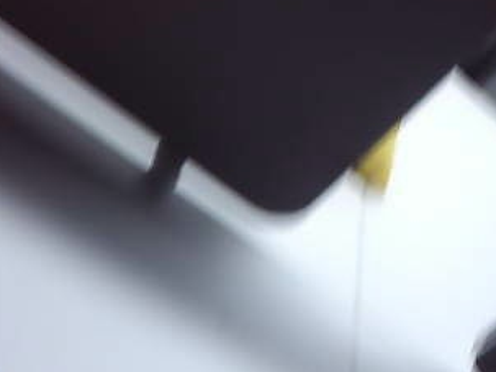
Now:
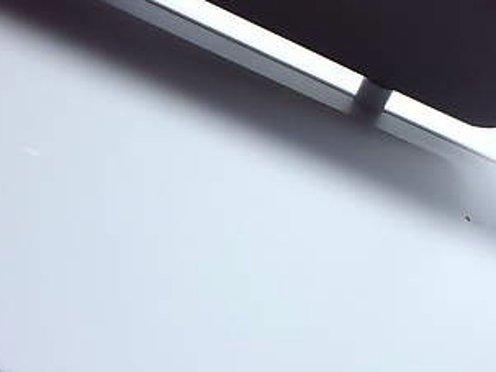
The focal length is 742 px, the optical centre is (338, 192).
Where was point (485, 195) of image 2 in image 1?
[246, 297]
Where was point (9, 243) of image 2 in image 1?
out of view
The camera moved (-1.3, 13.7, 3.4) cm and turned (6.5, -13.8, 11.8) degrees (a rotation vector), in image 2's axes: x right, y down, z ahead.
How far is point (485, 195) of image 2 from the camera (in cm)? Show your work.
Match in image 1: (246, 297)
Lens distortion: small
With the camera's turn undone = (246, 297) rotated by (-6.5, 13.8, -11.8) degrees = (457, 383)
Parallax in y = 383 - 195 = 188 px
Pixels from centre = 383 - 192 = 191 px
Depth = (focal length · move down - pixels from centre · move ahead) / parallax = (742 · 13.7 - 191 · 3.4) / 188 = (10165.4 - 649.4) / 188 = 9516 / 188 = 50.6 cm
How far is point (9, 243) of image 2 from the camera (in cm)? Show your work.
Match in image 1: out of view, so can't triangulate
Depth by eye ≈ 30.3 cm
